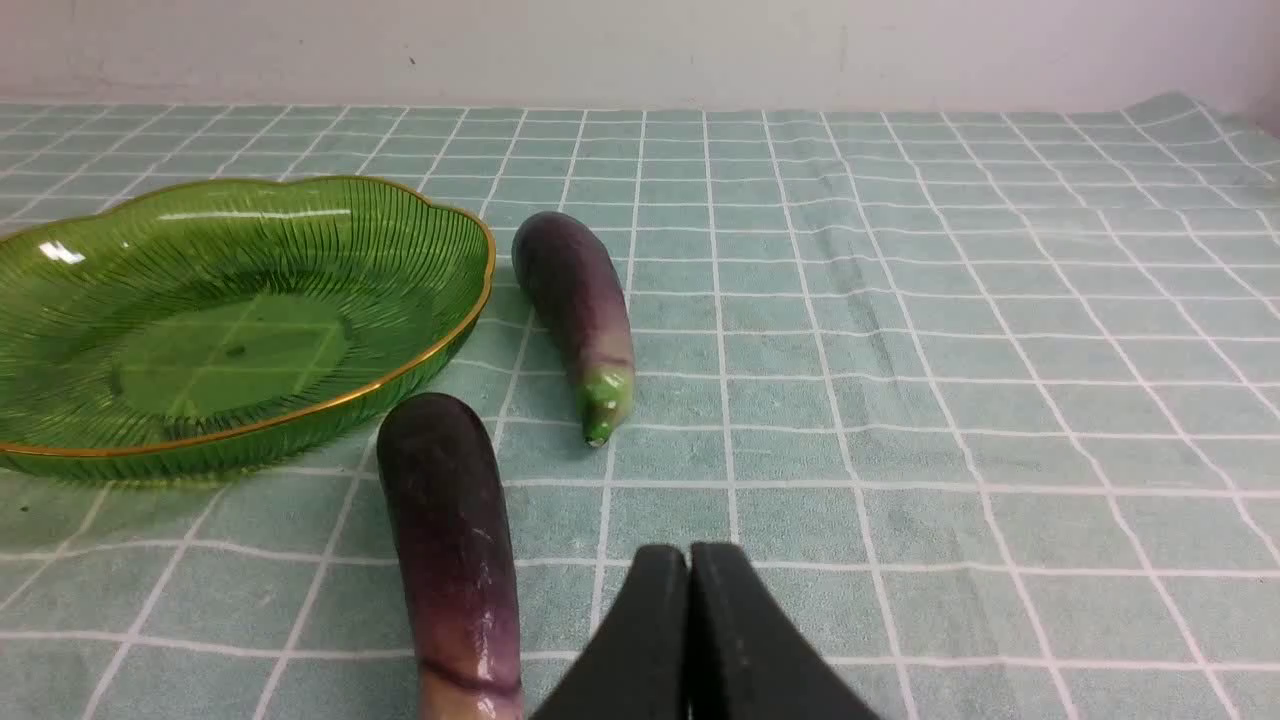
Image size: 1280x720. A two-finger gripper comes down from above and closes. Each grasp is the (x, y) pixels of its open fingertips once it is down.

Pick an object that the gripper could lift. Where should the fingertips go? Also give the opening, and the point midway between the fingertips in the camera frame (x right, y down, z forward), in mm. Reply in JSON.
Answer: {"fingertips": [[526, 342], [644, 324]], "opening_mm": 59, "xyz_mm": [-35, -21, 437]}

